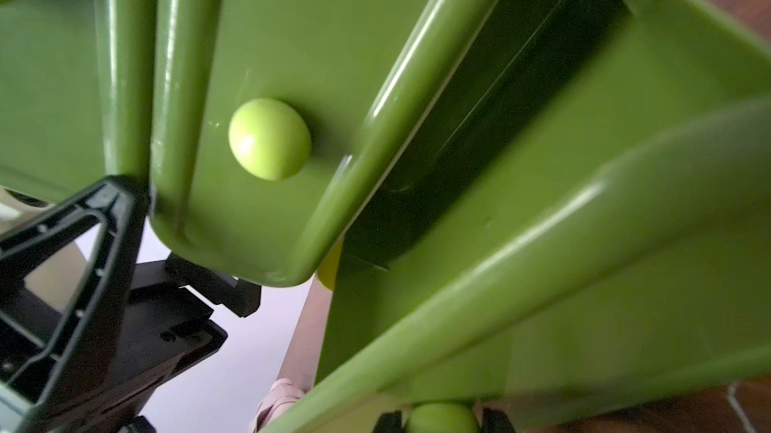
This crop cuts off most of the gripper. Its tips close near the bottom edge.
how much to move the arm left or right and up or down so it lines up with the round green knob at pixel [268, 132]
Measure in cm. left 4.4 centimetres; up 7.4 centimetres
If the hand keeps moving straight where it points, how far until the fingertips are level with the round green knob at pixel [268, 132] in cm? 3.3 centimetres
